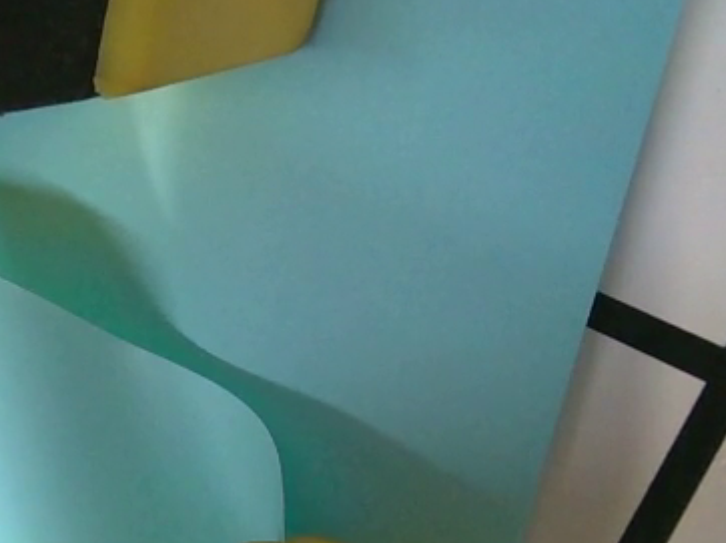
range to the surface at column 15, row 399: 110 mm
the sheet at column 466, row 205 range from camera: 96 mm
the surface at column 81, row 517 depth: 105 mm
